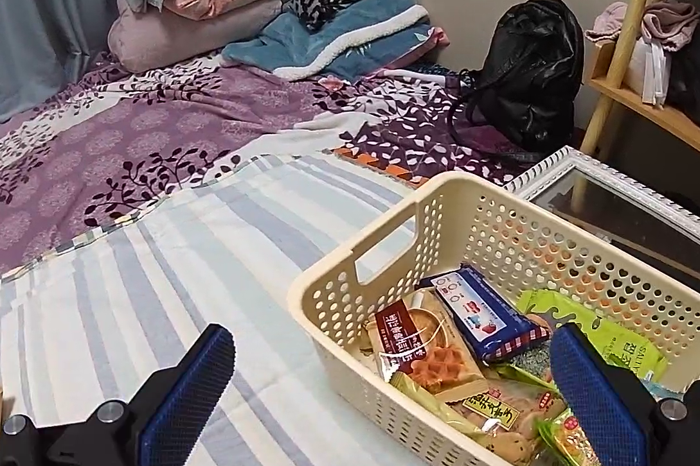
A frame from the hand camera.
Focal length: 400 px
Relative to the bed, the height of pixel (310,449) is 0 cm.
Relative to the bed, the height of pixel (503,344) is 5 cm.
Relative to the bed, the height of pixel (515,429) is 4 cm.
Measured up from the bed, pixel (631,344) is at 4 cm.
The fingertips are 17 cm off the bed.
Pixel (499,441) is 4 cm above the bed.
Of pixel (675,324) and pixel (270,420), pixel (675,324) is higher.
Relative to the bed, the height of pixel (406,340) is 5 cm.
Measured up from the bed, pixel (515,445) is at 4 cm.
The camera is 28 cm above the bed.
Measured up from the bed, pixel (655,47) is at 21 cm.
